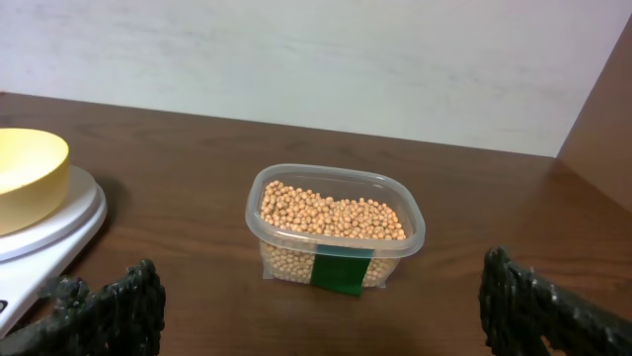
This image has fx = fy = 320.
Which side of the fingers is the white scale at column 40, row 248 on, and how far over?
left by 0.23 meters
which way to nudge the arm for the pale yellow bowl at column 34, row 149, left or right
left
Is the white scale beyond where the jaws end up after a 0.09 meters advance along their pointing direction? (yes/no)
yes
